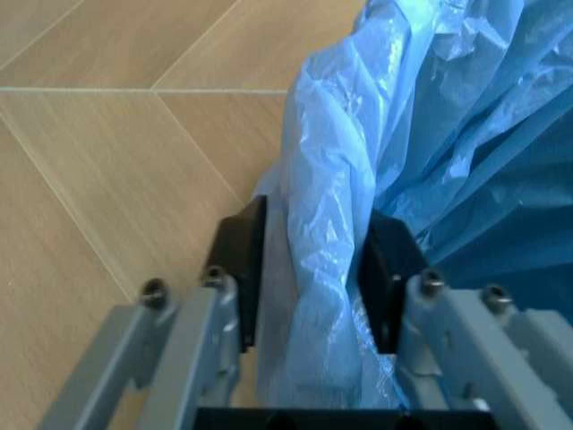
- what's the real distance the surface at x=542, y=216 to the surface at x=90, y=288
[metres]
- 0.388 metres
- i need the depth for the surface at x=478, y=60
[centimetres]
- 13.8 centimetres
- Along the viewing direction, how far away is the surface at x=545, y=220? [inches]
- 7.1 inches
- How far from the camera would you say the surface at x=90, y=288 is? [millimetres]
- 302 millimetres
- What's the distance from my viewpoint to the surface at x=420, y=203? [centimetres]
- 19.5 centimetres
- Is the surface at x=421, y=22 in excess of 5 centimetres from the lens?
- yes
